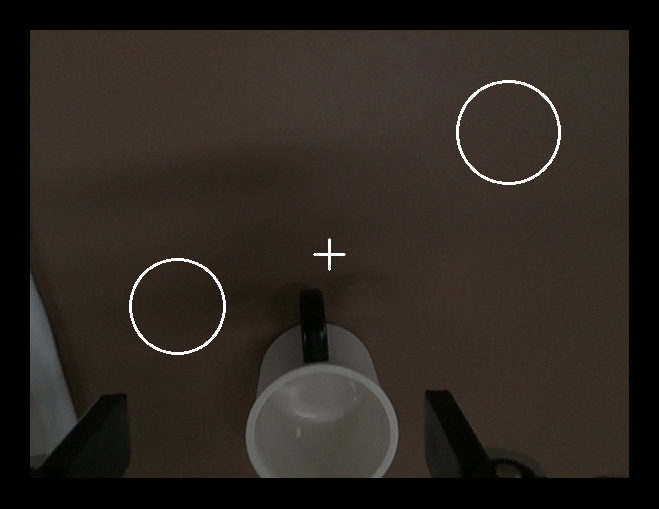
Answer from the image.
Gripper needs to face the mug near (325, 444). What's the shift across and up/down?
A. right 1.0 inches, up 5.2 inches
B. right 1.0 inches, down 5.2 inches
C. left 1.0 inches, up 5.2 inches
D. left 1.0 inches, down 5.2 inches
B. right 1.0 inches, down 5.2 inches
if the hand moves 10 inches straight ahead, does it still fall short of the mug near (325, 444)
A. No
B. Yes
A. No
